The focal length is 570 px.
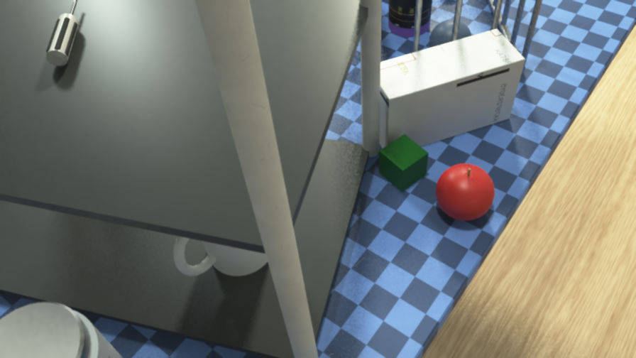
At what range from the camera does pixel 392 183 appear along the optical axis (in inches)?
25.78

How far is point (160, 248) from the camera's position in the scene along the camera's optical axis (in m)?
0.612

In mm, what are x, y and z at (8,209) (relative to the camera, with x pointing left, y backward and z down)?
(362, -662, 36)

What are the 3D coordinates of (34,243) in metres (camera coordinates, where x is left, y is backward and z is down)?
(0.315, -0.628, 0.072)

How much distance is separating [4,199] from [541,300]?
3.859 ft

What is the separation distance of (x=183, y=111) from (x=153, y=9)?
15.2cm

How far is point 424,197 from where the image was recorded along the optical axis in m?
0.641

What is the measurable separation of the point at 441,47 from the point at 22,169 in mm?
456

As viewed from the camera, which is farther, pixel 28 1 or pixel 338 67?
pixel 28 1

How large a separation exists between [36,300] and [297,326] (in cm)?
32.0

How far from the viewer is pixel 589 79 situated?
0.740 meters

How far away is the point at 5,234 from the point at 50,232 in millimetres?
53

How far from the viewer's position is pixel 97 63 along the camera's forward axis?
500mm

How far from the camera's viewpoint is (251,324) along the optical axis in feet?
1.800

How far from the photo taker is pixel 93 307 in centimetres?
57.3

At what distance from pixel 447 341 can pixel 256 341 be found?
32.12 inches

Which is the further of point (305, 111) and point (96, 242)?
point (96, 242)

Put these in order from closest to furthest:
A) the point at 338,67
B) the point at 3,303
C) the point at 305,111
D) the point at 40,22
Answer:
1. the point at 305,111
2. the point at 338,67
3. the point at 40,22
4. the point at 3,303

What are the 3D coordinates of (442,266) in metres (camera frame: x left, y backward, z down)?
(-0.129, -0.584, 0.090)

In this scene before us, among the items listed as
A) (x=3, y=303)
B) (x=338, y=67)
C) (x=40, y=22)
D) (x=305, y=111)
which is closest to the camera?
(x=305, y=111)

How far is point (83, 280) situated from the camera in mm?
594

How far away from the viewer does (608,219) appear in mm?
1414

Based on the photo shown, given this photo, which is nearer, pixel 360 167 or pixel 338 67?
pixel 338 67
